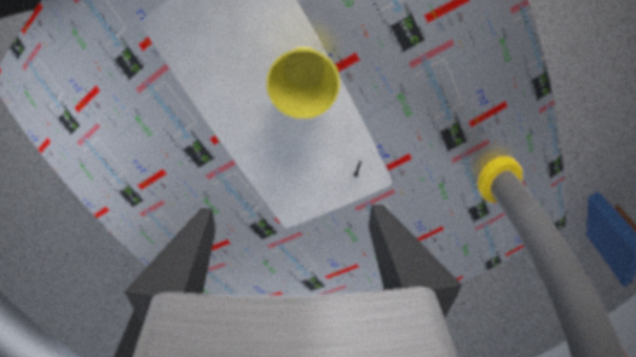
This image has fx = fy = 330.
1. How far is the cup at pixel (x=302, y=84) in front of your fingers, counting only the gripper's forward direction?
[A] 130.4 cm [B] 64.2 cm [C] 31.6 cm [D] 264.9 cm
C
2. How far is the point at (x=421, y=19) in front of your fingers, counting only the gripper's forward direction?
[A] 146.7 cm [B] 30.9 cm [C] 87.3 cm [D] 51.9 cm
B
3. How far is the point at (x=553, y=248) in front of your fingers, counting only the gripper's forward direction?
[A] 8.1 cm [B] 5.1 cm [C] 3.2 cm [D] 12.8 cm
A
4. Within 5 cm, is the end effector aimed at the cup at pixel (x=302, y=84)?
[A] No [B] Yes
B
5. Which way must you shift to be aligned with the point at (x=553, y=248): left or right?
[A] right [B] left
A
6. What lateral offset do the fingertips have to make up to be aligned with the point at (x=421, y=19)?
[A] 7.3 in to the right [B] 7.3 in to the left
A
